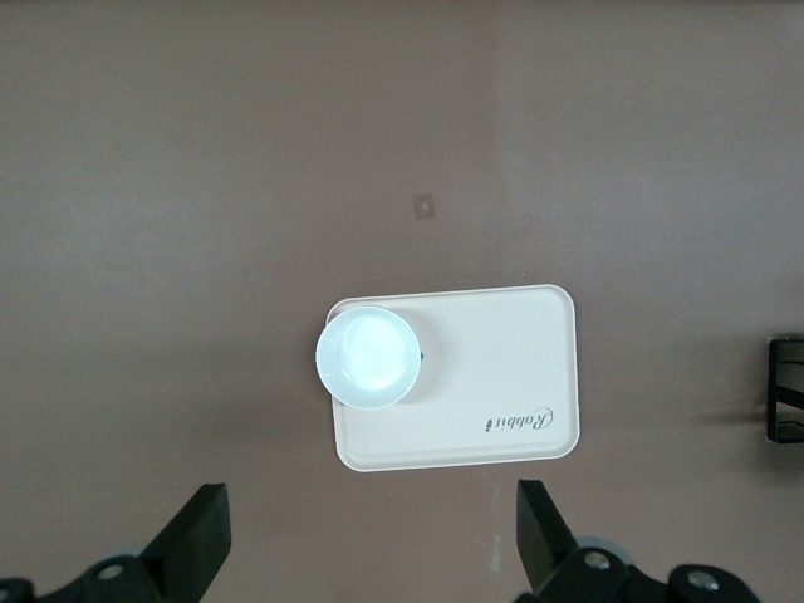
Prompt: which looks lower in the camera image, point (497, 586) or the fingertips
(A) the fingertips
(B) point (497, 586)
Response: B

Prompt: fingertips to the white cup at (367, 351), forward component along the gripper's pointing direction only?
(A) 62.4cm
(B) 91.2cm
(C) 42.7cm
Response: C

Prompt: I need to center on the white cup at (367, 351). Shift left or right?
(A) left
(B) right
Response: A

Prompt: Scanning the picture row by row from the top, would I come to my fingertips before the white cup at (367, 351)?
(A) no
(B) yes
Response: A

